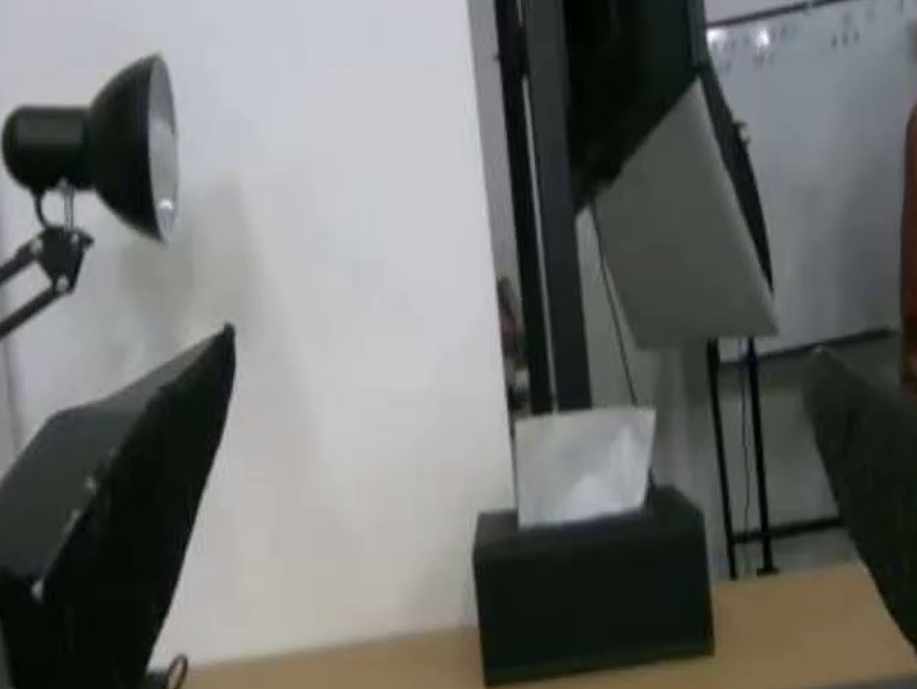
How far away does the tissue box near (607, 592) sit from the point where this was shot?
638 mm.
